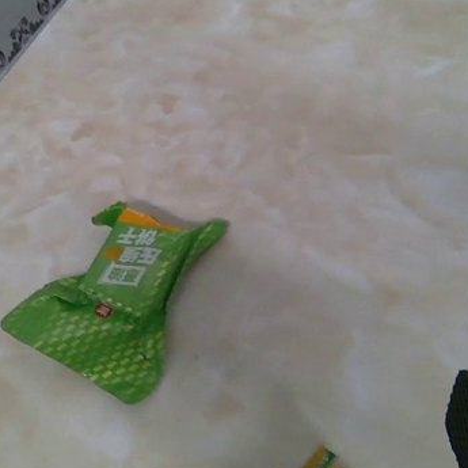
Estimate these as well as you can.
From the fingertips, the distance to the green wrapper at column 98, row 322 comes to 126 mm.
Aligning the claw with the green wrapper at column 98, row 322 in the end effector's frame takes 36 mm left and 66 mm down.
